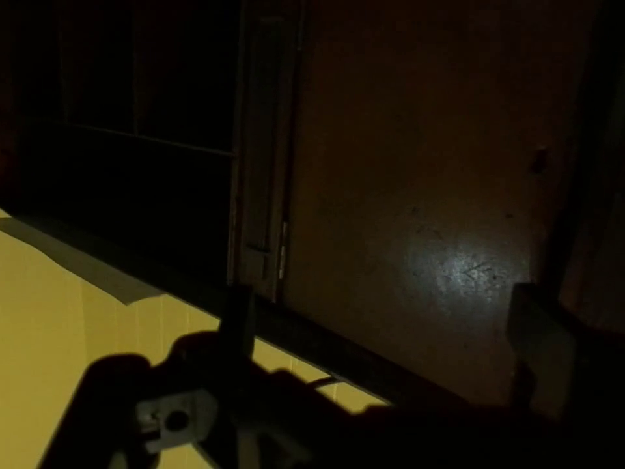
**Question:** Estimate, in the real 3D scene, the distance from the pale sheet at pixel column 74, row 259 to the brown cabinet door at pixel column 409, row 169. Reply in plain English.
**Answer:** distance from the pale sheet at pixel column 74, row 259 to the brown cabinet door at pixel column 409, row 169 is roughly 332 mm

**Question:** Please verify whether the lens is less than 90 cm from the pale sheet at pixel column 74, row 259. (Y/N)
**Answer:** Y

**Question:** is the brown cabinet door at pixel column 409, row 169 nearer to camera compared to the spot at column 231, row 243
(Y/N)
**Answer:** Y

